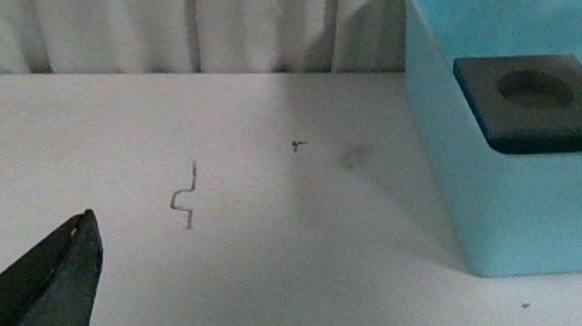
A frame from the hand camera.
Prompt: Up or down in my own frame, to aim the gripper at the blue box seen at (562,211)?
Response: down

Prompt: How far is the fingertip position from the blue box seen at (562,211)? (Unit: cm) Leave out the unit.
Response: 32.9

